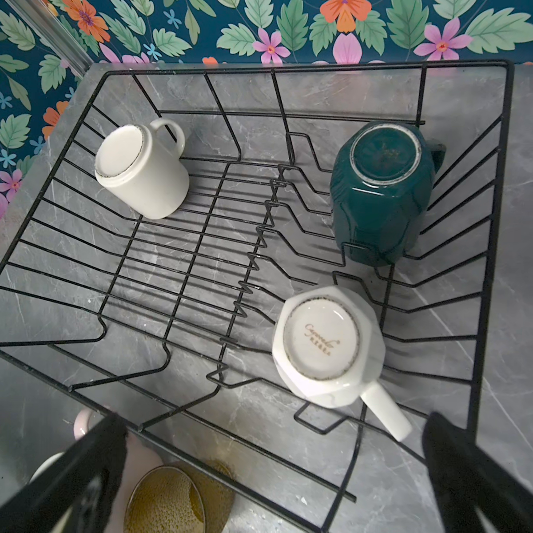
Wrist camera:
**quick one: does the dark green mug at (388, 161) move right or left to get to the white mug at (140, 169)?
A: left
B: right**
A

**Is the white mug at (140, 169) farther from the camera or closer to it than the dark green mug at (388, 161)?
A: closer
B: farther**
B

